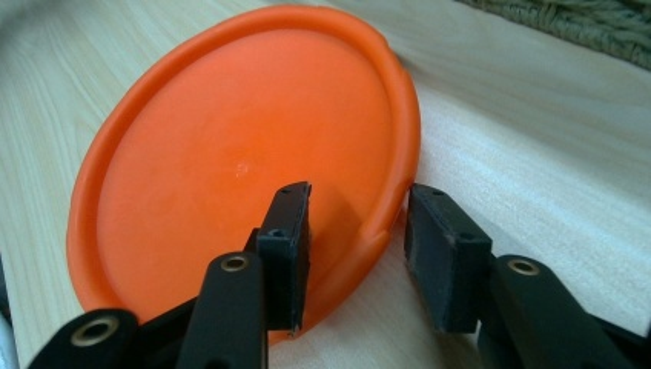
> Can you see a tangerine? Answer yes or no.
No
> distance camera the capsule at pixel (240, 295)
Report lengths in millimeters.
I'd need a view that shows the capsule, and this one doesn't.
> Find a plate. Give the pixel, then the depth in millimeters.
(229, 154), 147 mm
